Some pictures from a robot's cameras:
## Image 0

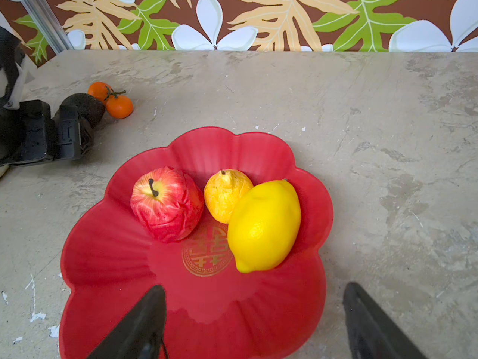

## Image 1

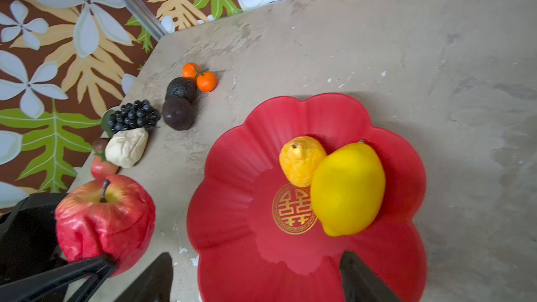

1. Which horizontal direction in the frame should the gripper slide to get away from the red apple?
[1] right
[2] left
[1] right
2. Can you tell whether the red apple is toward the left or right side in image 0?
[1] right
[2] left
[2] left
